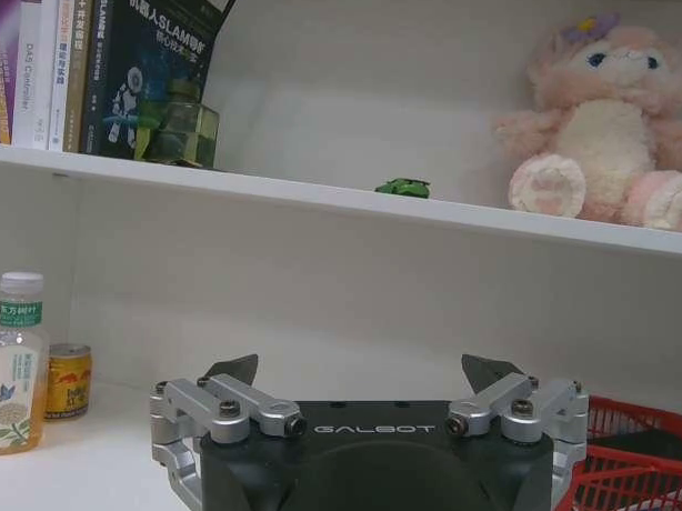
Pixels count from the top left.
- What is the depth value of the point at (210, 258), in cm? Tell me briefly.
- Approximately 67.8cm.
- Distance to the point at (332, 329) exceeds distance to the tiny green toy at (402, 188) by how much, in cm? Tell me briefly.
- That's about 21.0cm.
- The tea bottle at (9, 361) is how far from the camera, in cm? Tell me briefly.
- The camera is 47.1cm from the tea bottle at (9, 361).
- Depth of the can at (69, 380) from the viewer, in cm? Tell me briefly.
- 56.1cm from the camera.
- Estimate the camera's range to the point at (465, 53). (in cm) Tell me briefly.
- Around 61.7cm.
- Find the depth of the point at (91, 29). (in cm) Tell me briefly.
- That's 48.5cm.
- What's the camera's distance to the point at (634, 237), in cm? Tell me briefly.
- I'd say 38.6cm.
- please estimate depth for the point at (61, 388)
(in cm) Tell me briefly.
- Its depth is about 55.8cm.
